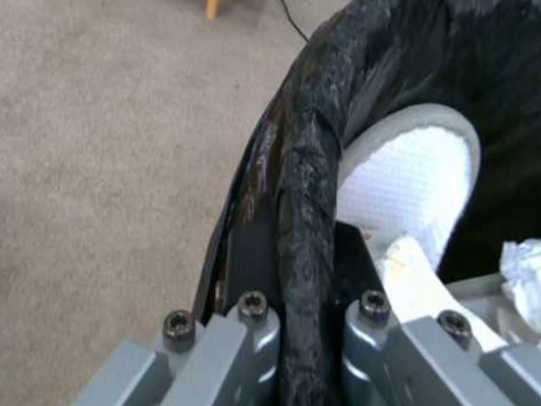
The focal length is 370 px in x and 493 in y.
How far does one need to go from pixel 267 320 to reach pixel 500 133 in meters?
0.165

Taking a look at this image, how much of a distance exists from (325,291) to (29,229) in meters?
0.619

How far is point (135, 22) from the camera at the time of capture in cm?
101.9

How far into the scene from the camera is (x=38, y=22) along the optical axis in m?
0.882

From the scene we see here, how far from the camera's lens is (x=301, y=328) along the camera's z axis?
0.090 meters

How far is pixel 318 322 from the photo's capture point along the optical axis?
91mm

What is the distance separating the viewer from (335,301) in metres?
0.098

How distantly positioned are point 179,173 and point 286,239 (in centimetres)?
67.2

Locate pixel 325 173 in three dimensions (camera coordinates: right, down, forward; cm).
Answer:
(1.6, -0.6, 10.8)

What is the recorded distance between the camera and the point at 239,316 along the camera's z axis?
0.091 metres

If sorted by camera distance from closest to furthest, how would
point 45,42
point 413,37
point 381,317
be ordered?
point 381,317 < point 413,37 < point 45,42

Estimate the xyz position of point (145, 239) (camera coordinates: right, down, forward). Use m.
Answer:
(-0.214, 0.046, 0.630)

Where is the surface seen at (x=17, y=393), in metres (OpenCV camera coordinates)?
(-0.313, 0.177, 0.444)

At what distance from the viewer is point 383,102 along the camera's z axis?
0.163m

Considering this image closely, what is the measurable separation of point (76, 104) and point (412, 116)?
0.763 meters

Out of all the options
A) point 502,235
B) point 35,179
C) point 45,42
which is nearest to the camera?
point 502,235

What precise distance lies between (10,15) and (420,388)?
1082 mm

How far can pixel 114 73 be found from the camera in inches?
33.98

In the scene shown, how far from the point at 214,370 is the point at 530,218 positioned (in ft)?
0.691

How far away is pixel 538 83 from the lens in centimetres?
17.5

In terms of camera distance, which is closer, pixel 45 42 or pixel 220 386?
pixel 220 386

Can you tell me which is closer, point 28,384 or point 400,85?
point 400,85

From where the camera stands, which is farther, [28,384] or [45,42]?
[45,42]
